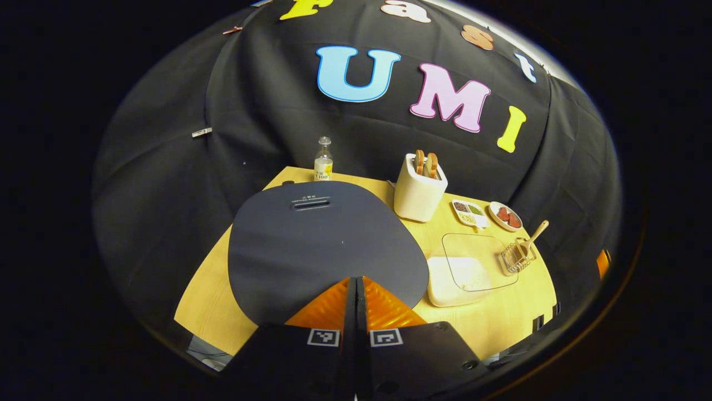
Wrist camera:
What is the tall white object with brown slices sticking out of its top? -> It looks like a toaster with slices of bread in it.
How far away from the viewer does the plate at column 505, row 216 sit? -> about 60.6cm
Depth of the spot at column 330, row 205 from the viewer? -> about 22.1cm
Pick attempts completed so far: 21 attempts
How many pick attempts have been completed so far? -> So far, 21 pick attempts have been completed.
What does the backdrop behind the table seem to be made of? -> Black fabric
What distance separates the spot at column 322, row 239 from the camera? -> about 18.2cm
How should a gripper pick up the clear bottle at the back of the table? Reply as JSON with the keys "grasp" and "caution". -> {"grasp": "close the fingers around the sides of the body and keep it upright", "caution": "squeeze gently and avoid tipping it over"}
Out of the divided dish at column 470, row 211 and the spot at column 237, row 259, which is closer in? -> the spot at column 237, row 259
